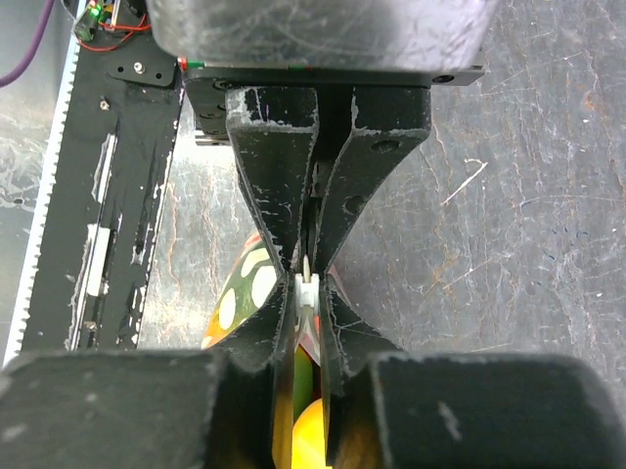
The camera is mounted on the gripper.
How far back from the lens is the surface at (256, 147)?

approximately 9.5 centimetres

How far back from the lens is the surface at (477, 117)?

approximately 41.0 centimetres

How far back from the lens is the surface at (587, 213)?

approximately 41.0 centimetres

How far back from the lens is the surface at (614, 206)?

approximately 41.1 centimetres

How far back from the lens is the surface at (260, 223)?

approximately 13.0 centimetres

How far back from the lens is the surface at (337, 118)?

approximately 10.3 centimetres

